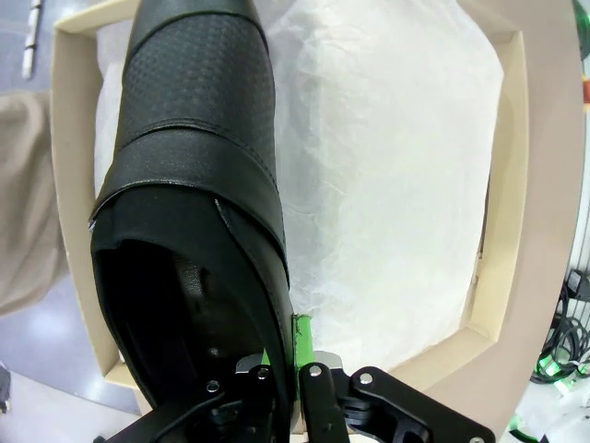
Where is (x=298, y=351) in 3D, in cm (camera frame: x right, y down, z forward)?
(0.2, 4.3, 11.3)

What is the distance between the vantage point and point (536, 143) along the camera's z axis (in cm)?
26.3

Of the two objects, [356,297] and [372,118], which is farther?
[356,297]

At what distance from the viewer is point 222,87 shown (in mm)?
101

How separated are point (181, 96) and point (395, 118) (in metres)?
0.13

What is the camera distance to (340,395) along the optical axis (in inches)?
3.74

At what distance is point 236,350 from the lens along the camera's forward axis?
126 millimetres

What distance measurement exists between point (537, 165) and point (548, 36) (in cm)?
14.2

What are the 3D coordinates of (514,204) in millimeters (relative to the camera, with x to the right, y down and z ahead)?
(189, -20, 245)

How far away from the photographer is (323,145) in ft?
0.59

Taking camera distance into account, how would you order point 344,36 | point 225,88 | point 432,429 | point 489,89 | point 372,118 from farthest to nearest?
1. point 489,89
2. point 372,118
3. point 344,36
4. point 225,88
5. point 432,429

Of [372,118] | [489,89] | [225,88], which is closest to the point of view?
[225,88]

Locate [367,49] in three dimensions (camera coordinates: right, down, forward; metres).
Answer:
(0.041, -0.100, 0.167)

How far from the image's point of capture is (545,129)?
0.26 m

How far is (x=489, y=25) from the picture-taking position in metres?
0.20

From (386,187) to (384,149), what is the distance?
0.078ft

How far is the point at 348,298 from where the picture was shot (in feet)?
0.69

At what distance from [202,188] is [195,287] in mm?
50

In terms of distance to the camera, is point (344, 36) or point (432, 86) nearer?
point (344, 36)

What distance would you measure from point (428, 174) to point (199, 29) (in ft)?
0.54

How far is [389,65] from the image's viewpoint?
0.17 metres

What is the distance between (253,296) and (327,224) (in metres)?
0.11

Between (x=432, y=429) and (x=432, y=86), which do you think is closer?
(x=432, y=429)
